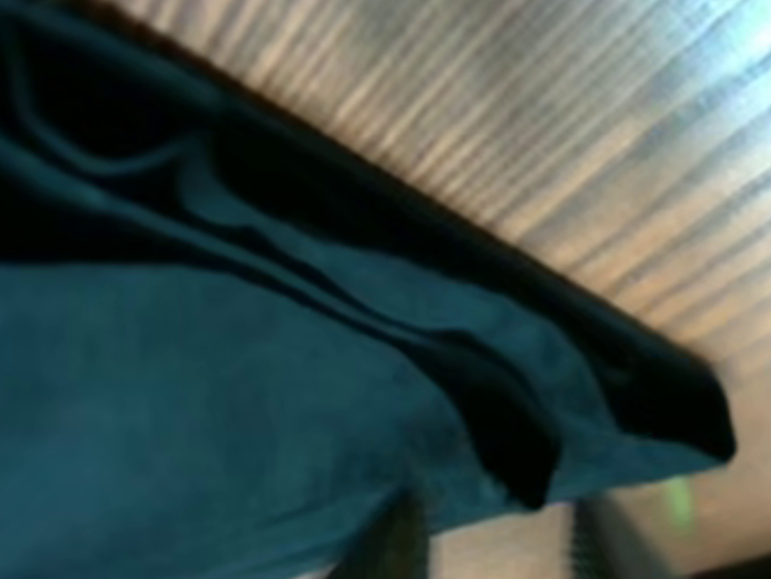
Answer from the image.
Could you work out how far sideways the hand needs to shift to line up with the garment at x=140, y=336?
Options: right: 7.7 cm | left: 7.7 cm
left: 7.7 cm

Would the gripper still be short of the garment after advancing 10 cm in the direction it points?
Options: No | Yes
No

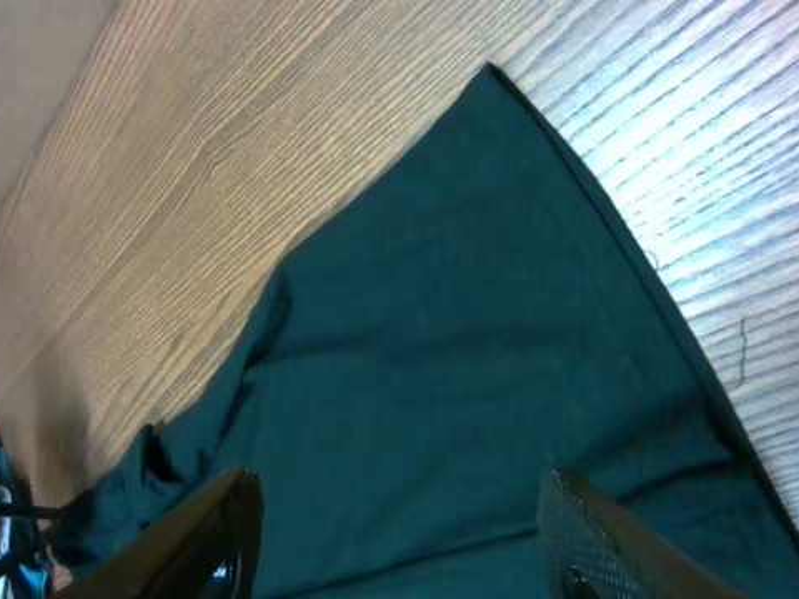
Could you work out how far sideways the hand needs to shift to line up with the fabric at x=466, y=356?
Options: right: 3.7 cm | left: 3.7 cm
right: 3.7 cm

